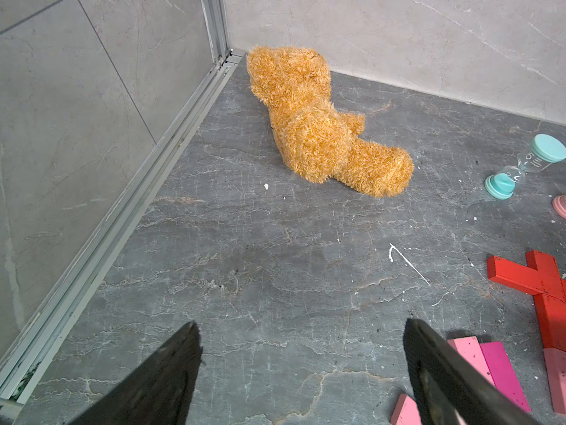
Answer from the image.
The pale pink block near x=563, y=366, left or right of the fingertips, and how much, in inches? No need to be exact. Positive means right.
+11

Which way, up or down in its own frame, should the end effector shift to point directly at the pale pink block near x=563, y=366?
down

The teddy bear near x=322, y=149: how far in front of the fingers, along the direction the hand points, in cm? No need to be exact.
16

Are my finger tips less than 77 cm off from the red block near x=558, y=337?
Yes

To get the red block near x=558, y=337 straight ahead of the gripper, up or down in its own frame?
down

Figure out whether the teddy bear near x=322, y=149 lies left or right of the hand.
right

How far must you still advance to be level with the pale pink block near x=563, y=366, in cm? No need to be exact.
10

